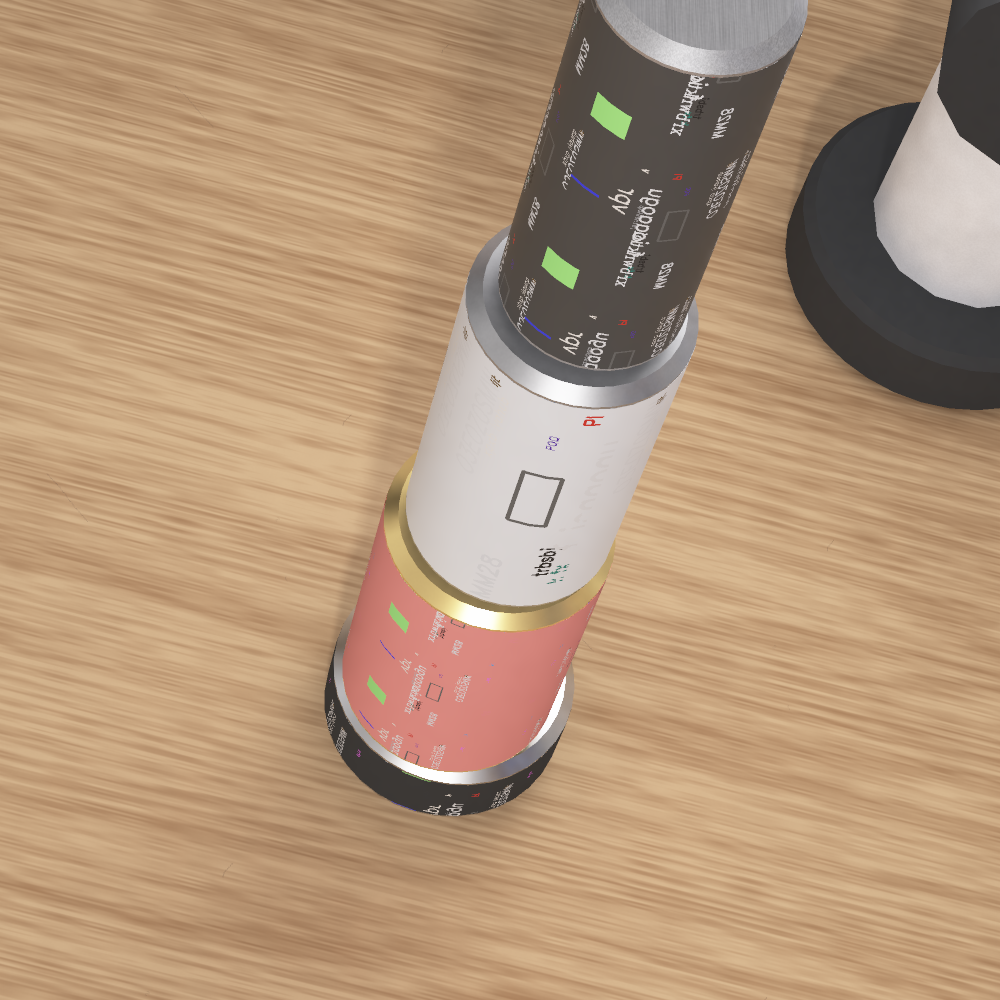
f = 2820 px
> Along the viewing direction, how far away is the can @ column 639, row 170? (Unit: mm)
689
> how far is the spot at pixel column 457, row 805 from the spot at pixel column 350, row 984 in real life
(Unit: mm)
72
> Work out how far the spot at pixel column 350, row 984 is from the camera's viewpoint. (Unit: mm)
949
